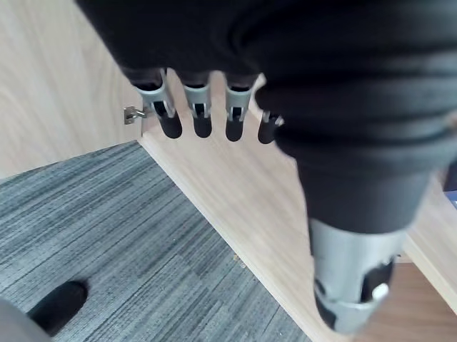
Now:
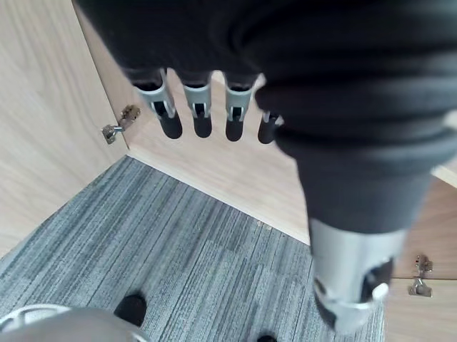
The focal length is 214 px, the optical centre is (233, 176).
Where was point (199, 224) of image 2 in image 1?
[176, 235]
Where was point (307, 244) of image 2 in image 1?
[274, 298]
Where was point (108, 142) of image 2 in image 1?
[125, 123]
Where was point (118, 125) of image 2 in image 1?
[142, 110]
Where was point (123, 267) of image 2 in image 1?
[81, 248]
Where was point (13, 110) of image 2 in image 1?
[50, 56]
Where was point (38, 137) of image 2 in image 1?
[62, 90]
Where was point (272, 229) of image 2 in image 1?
[245, 268]
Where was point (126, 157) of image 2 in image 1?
[135, 142]
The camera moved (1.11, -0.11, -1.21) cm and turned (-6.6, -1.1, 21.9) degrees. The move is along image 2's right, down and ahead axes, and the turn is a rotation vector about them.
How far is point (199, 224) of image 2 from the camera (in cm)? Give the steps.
In image 1: (176, 235)
Lens distortion: small
With the camera's turn undone = (176, 235) rotated by (6.6, 1.1, -21.9) degrees = (203, 225)
Parallax in x = 203 - 199 = 4 px, too small to triangulate
Estimated depth ≈ 59.7 cm
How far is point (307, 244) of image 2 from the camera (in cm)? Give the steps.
In image 1: (274, 298)
Lens distortion: small
With the camera's turn undone = (274, 298) rotated by (6.6, 1.1, -21.9) degrees = (312, 245)
Parallax in x = 312 - 307 = 5 px, too small to triangulate
Estimated depth ≈ 65.8 cm
